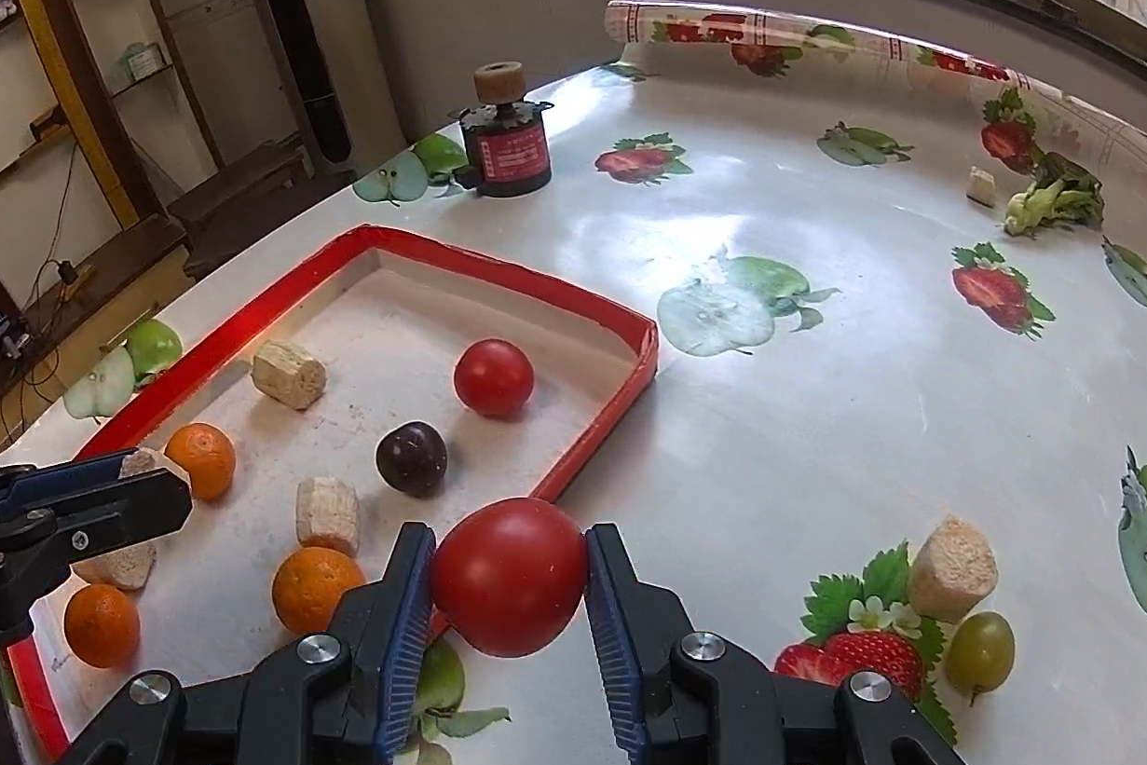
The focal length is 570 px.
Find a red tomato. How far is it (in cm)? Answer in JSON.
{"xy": [510, 574], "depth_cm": 10.4}
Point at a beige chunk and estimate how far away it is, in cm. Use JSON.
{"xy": [951, 571], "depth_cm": 13.3}
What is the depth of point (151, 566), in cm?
21.9
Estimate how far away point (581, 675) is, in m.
0.168
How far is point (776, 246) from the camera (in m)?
0.298
